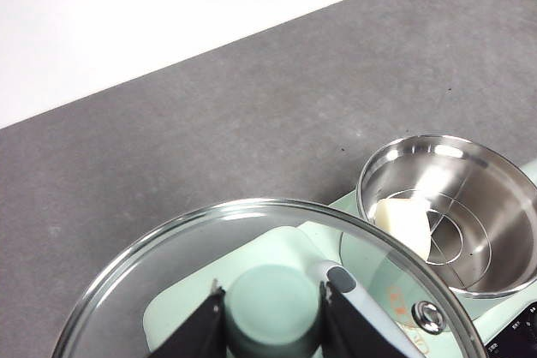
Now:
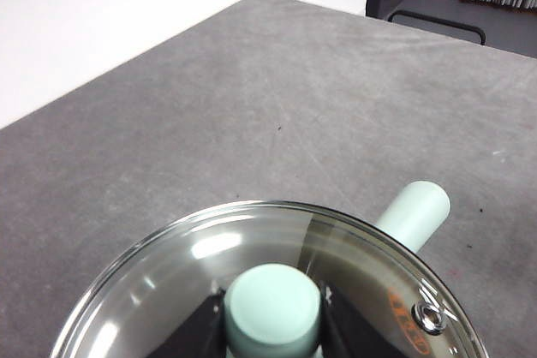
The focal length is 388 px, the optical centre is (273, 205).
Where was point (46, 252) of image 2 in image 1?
[280, 129]
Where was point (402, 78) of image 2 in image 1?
out of view
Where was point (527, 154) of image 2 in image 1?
out of view
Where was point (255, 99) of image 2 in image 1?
[435, 60]
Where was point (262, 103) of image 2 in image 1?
[440, 64]
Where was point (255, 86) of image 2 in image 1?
[438, 48]
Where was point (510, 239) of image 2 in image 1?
out of view
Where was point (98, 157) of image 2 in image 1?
[314, 75]
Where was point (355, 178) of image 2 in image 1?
[498, 143]
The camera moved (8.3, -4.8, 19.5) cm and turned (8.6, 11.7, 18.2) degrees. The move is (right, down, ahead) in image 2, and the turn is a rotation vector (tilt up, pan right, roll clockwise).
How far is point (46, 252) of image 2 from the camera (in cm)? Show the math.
Same point in image 1: (280, 129)
Lens distortion: small
Corrected for the turn = (280, 129) rotated by (-8.6, -11.7, -18.2) degrees = (186, 201)
Parallax in x = 186 - 46 = 140 px
Pixels from centre = 186 - 273 = -87 px
Depth = (focal length * move right - pixels from centre * move ahead) / parallax = (388 * 8.3 - (-87) * 19.5) / 140 = (3220.4 - (-1696.5)) / 140 = 4916.9 / 140 = 35.1 cm
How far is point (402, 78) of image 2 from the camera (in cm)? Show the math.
Same point in image 1: out of view, so can't triangulate
Estimated depth: about 56.1 cm
